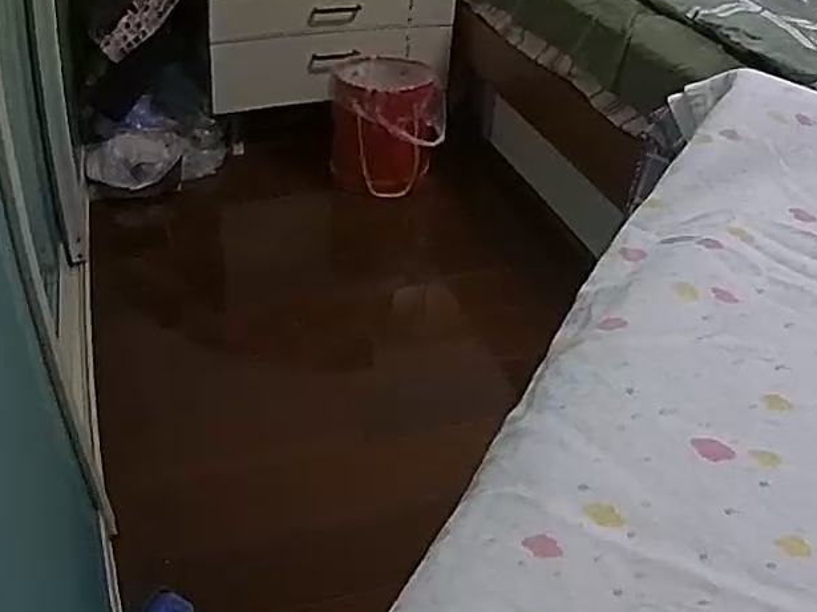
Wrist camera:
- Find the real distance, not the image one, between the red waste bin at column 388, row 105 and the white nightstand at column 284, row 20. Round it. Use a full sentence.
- Taking depth into account, the red waste bin at column 388, row 105 and the white nightstand at column 284, row 20 are 31 cm apart.
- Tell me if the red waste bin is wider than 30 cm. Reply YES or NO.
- NO
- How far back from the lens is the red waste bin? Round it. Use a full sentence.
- The camera is separated from the red waste bin by 162 cm.
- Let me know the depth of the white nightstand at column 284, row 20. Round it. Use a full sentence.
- The camera is separated from the white nightstand at column 284, row 20 by 160 cm.
